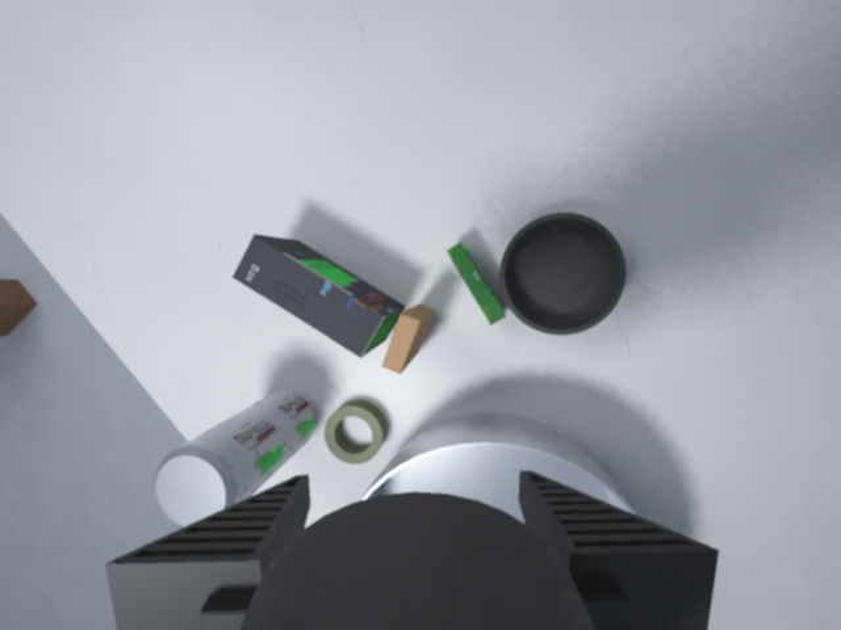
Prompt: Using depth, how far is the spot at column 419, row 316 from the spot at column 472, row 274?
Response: 56 millimeters

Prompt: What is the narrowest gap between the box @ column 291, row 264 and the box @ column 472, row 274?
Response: 53 millimeters

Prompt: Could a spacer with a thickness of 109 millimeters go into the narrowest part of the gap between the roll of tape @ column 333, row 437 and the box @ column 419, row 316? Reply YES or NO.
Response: NO

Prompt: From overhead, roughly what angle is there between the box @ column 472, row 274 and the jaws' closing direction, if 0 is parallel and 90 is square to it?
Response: 59°

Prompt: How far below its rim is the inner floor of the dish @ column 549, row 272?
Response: 27 millimeters

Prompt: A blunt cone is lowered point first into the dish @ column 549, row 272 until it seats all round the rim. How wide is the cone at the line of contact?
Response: 79 millimeters

